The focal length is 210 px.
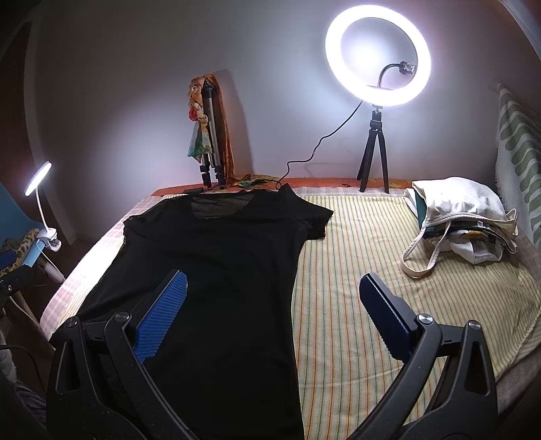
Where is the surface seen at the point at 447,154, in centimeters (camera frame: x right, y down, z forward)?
(55.1, -18.6, 46.3)

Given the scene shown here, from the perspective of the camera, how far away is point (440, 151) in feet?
1.534

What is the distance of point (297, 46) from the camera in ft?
1.285

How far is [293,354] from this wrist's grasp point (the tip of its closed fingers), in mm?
169

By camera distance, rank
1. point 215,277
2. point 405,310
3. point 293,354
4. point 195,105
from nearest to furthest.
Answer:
point 405,310
point 293,354
point 215,277
point 195,105

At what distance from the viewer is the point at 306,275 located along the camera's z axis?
328mm

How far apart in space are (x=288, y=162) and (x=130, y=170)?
24.26 inches

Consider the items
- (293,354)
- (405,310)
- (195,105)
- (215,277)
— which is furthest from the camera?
(195,105)

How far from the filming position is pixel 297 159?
56.9 cm

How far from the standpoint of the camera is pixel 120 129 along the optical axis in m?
0.603

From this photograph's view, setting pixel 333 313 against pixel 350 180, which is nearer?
pixel 333 313

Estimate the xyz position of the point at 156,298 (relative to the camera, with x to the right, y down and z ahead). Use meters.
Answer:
(-0.050, 0.037, 0.079)

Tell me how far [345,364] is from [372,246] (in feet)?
0.741

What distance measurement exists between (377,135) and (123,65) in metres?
0.840

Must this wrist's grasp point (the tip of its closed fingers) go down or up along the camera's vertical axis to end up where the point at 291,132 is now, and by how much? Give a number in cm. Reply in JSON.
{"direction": "up", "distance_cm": 25.4}

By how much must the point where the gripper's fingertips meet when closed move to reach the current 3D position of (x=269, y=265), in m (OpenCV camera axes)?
(0.000, 0.047, 0.211)

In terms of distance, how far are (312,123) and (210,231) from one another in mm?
364

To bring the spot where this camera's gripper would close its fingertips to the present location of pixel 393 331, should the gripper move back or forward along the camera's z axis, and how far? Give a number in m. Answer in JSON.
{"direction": "back", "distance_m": 0.060}

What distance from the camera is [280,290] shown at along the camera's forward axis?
301 millimetres

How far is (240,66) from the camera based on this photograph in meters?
0.449

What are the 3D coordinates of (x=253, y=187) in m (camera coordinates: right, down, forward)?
(-0.045, -0.077, 0.591)

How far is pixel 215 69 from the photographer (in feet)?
1.515

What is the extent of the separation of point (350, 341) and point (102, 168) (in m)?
1.065

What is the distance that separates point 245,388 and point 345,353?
0.424 ft

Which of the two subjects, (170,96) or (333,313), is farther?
(170,96)

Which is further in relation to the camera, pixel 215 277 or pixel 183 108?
pixel 183 108

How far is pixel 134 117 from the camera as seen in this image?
1.877 feet
